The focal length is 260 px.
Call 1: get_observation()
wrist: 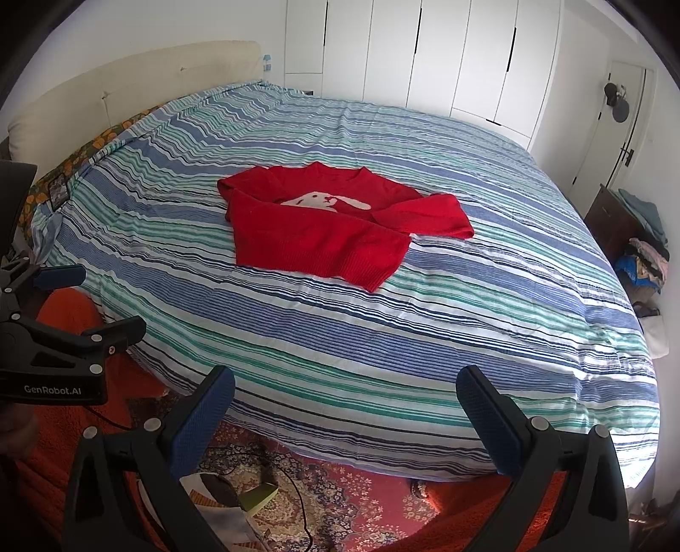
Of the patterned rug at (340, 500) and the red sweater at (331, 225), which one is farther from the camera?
The patterned rug
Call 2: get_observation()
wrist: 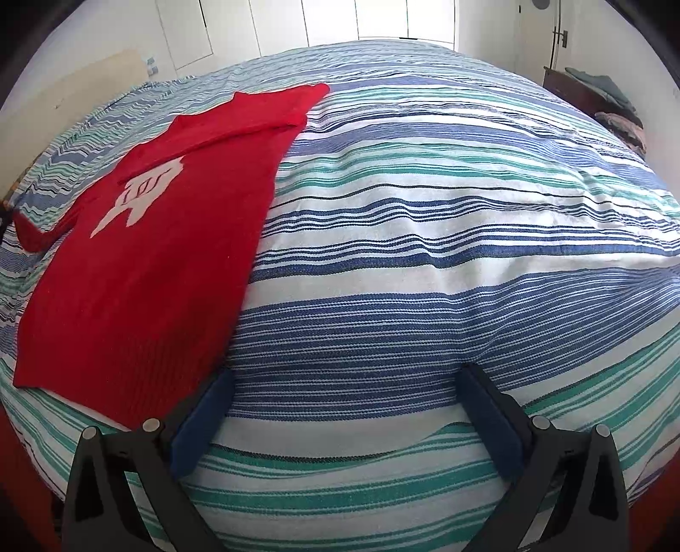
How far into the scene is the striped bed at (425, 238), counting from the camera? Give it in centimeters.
13.9 cm
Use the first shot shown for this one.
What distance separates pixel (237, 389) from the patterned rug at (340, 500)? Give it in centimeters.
56.6 cm
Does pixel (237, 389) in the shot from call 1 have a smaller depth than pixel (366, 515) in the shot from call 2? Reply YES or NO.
NO
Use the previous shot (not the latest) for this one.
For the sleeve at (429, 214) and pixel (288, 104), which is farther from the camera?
Pixel (288, 104)
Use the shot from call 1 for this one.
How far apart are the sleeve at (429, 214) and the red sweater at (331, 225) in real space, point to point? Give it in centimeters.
21.2 cm
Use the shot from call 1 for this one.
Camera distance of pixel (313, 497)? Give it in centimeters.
57.8 cm
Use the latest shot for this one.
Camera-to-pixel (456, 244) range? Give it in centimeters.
13.4 cm
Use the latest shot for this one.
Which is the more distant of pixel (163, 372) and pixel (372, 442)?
Pixel (163, 372)
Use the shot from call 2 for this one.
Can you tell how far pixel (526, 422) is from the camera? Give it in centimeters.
6.1 cm
